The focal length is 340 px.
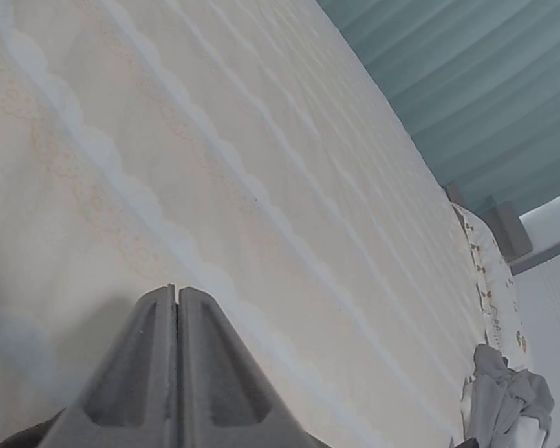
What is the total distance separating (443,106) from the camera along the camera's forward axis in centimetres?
146.0

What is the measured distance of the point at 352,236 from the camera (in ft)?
1.12

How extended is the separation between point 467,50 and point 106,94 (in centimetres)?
158.6

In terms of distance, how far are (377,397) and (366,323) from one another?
6.2cm

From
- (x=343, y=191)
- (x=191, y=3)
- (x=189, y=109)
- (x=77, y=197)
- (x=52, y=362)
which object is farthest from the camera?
(x=343, y=191)

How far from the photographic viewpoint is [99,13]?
0.486ft

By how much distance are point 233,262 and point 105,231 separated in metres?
0.08

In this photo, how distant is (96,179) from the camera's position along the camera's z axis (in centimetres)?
12.5

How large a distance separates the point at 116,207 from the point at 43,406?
8.0 cm

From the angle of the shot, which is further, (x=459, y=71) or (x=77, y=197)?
(x=459, y=71)

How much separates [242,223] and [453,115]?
5.225 ft

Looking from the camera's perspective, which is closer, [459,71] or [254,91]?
[254,91]

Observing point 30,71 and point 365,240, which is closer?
point 30,71

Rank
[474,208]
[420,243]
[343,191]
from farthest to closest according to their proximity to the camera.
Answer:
[474,208], [420,243], [343,191]

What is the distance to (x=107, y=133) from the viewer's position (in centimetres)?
13.5

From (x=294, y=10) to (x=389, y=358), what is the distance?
0.61m

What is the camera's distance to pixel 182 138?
17.9 cm

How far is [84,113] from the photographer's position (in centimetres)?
12.6

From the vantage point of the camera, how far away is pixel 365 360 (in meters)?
0.28

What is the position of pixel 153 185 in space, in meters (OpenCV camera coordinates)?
(-0.059, -0.017, 0.152)

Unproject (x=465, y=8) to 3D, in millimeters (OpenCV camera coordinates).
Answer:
(826, -793, 1168)

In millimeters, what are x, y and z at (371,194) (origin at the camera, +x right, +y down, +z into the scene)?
(121, -35, 457)

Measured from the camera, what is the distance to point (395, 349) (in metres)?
0.34
